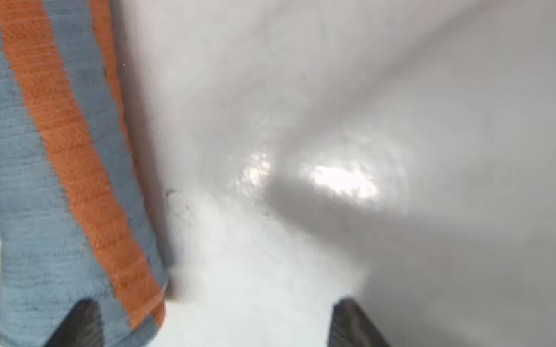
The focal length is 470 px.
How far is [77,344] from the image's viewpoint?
8.4cm

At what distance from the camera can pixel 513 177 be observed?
0.084 meters

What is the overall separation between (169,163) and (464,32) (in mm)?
78

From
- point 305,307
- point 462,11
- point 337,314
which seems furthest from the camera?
point 305,307

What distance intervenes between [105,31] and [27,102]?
0.025m

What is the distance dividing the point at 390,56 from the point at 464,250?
0.035 m

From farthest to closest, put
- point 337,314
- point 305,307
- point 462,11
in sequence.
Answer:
point 305,307
point 337,314
point 462,11

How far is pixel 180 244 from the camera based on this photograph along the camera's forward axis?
135 millimetres

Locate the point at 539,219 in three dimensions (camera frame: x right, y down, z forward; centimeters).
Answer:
(4.1, 0.6, 8.5)

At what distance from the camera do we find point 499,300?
9.4cm

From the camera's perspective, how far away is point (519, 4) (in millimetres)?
72

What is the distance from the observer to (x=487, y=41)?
76 millimetres

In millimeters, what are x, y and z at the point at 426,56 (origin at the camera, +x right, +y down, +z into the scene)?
(25, -19, 81)

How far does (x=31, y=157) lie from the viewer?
10.6 cm

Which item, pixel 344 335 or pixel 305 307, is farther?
pixel 305 307

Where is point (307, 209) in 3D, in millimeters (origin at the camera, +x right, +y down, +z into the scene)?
(6, 6, 108)

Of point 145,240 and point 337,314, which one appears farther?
point 145,240

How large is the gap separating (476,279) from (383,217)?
0.018 metres

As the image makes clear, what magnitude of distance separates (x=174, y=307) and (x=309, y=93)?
82 millimetres

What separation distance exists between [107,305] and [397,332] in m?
0.068

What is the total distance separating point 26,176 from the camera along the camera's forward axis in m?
0.107

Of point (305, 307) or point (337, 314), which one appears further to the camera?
point (305, 307)

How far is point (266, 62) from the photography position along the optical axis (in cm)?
9.7
